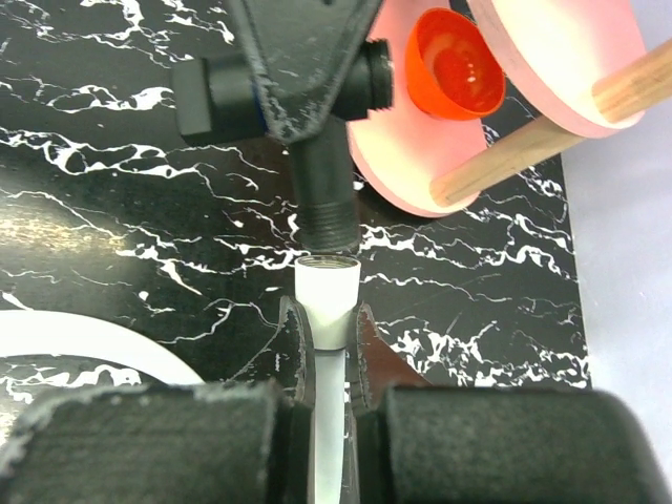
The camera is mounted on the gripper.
What's farther from the viewpoint: point [299, 210] or point [16, 349]? Tell me briefly. -> point [16, 349]
am i right that point [452, 395] is further from camera than point [596, 357]
(yes/no) -> No
How far away does point [88, 261] sit from the point where this was shot, in cm? Tell me briefly. -> It's roughly 27.9 cm from the lens.
